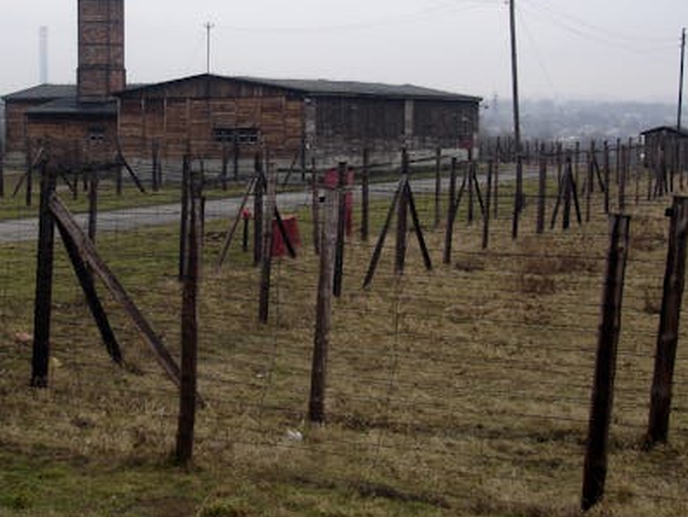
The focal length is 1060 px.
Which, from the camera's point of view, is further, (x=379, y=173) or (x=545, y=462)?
(x=379, y=173)

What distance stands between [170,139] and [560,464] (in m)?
35.5

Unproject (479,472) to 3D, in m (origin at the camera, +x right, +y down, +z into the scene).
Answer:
(0.98, 1.57, 7.92)

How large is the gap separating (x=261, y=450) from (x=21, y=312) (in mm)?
6252

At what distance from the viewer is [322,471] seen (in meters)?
7.68

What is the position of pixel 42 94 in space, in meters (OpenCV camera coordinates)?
(-15.31, -8.35, 52.38)

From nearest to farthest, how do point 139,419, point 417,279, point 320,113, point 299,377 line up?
point 139,419 < point 299,377 < point 417,279 < point 320,113

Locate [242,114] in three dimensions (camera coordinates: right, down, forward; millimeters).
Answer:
(-4003, -5678, 41521)

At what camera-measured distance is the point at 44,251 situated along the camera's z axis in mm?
9428

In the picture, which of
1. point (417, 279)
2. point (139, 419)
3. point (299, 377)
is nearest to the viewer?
point (139, 419)

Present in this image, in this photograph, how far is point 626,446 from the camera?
28.4 feet

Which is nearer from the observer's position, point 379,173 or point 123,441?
point 123,441

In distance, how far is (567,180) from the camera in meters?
25.3

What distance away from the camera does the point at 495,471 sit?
8.03 meters

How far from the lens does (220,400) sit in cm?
973

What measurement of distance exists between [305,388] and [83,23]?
3857 centimetres

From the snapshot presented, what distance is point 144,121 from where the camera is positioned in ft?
140

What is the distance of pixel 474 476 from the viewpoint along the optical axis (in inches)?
308

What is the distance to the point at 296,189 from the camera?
34.3m

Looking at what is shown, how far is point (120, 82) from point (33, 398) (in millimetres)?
38707

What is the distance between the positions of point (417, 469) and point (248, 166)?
112 feet

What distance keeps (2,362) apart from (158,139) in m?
32.4

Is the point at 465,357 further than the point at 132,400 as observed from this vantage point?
Yes
